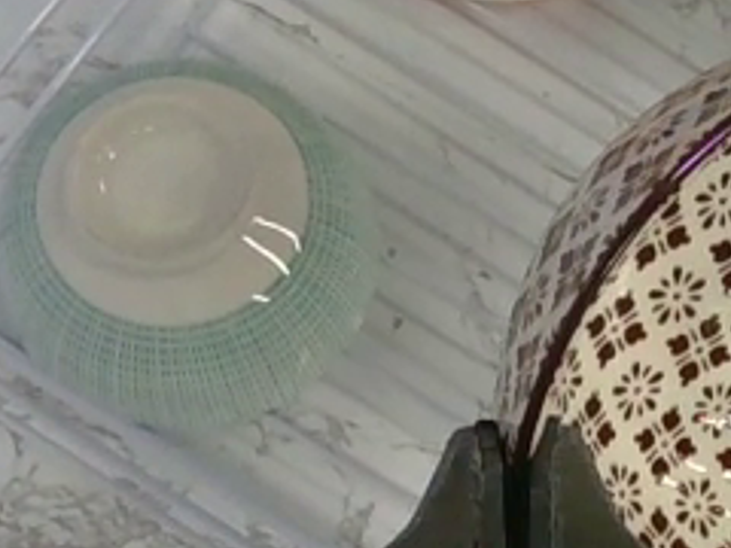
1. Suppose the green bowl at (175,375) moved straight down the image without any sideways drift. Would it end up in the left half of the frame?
yes
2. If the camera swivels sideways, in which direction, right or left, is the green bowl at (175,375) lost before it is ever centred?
right
